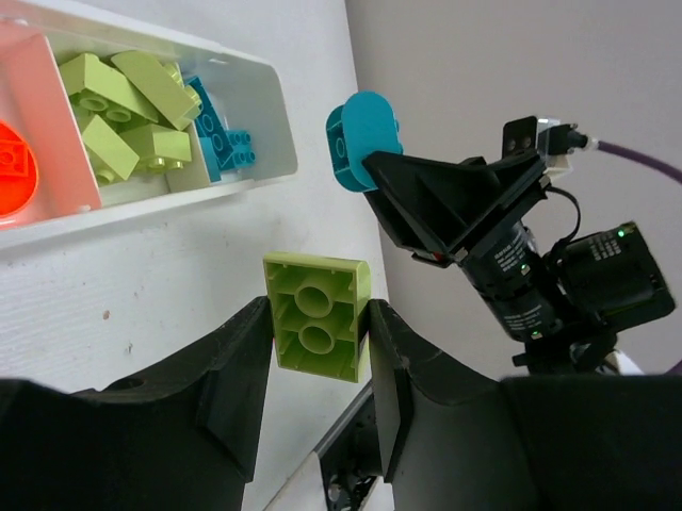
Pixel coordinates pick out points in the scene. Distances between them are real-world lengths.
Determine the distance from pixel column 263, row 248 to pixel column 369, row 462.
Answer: The straight-line distance between pixel column 263, row 248 and pixel column 369, row 462 is 12.0 inches.
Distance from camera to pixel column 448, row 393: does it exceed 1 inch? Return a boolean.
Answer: true
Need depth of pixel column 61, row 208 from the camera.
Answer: The scene depth at pixel column 61, row 208 is 8.5 inches.
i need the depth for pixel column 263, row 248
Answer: Looking through the camera, pixel column 263, row 248 is about 16.2 inches away.
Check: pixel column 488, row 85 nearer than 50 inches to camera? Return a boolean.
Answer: true
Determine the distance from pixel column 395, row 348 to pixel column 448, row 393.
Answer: Pixel column 395, row 348 and pixel column 448, row 393 sit about 1.1 inches from each other.
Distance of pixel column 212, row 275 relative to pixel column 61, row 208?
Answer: From pixel column 61, row 208 to pixel column 212, row 275 it is 5.4 inches.
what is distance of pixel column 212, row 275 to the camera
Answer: In camera coordinates, pixel column 212, row 275 has a depth of 13.4 inches.
